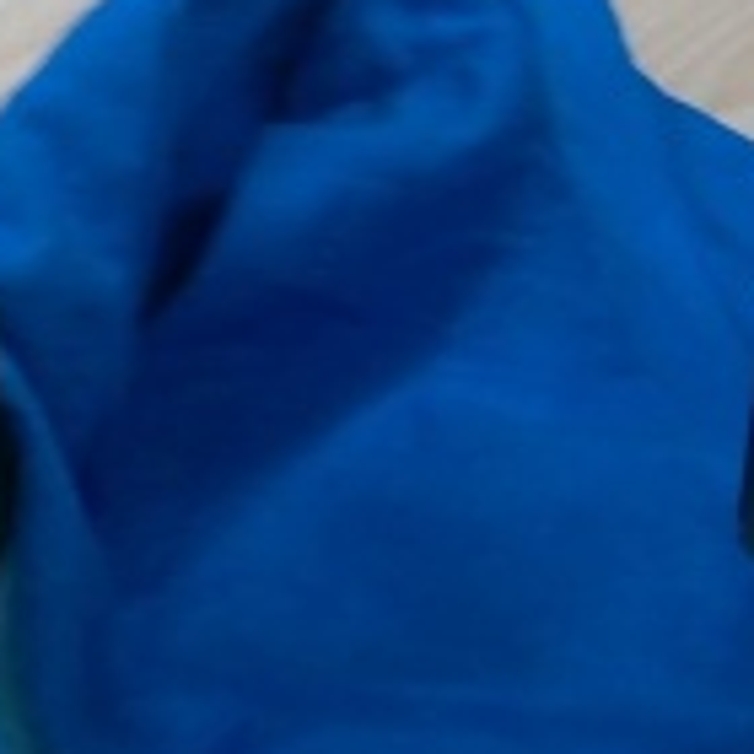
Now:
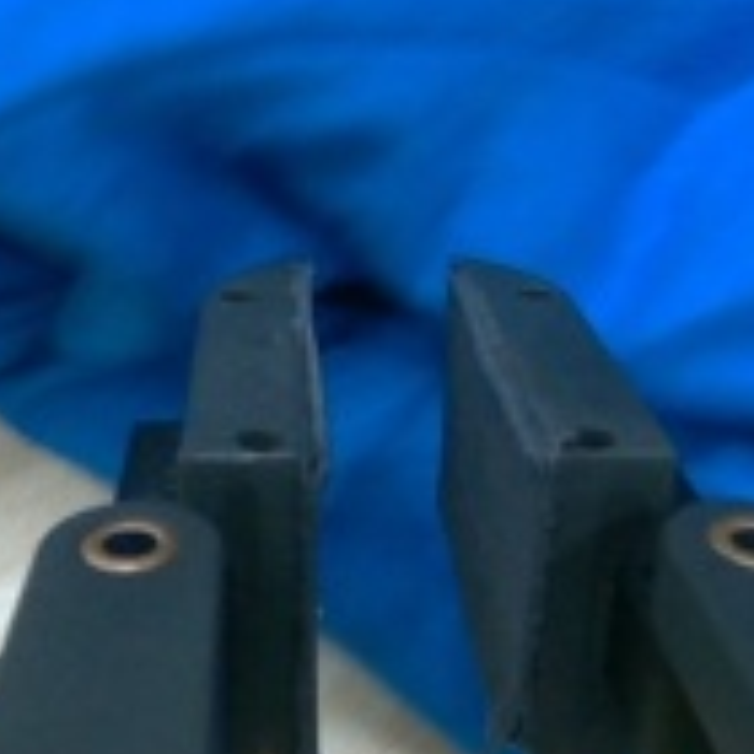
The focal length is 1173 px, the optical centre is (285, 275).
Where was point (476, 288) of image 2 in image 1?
on the gripper
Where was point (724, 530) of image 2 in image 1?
on the gripper
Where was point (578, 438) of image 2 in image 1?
on the gripper
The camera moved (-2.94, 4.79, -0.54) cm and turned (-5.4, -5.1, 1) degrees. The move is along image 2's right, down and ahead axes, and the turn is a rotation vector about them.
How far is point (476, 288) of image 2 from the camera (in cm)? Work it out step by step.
Match in image 1: it moves with the camera, so can't triangulate
Depth by eye ≈ 9.9 cm
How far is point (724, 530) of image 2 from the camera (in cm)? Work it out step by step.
Match in image 1: it moves with the camera, so can't triangulate
Depth by eye ≈ 7.0 cm
